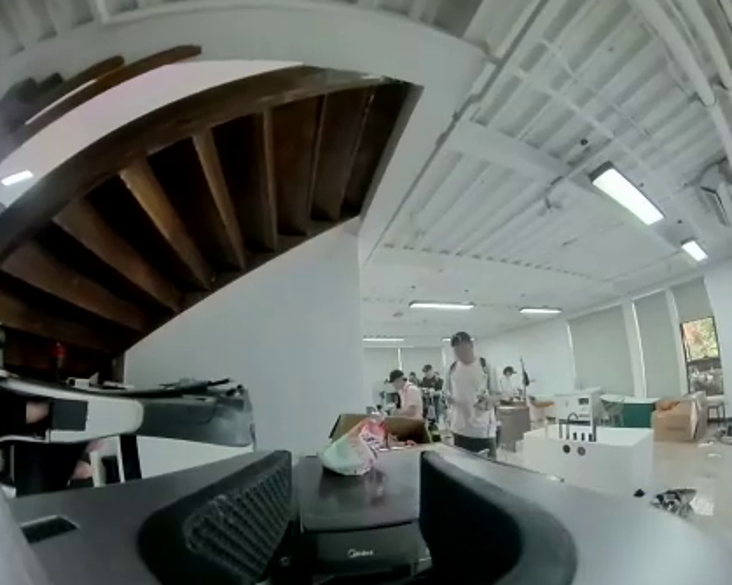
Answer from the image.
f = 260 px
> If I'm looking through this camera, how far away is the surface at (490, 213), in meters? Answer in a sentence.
Along the camera's viewing axis, the surface at (490, 213) is 2.537 meters out.
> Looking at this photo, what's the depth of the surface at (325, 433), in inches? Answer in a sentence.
The depth of the surface at (325, 433) is 75.4 inches.
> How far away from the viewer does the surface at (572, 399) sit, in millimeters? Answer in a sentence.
Relative to the camera, the surface at (572, 399) sits at a depth of 4556 millimeters.
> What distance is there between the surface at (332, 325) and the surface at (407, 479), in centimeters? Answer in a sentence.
The vector from the surface at (332, 325) to the surface at (407, 479) has a length of 156.8 centimeters.
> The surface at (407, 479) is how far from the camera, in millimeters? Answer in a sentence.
The range from the camera to the surface at (407, 479) is 649 millimeters.
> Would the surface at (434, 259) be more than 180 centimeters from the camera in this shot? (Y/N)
Y
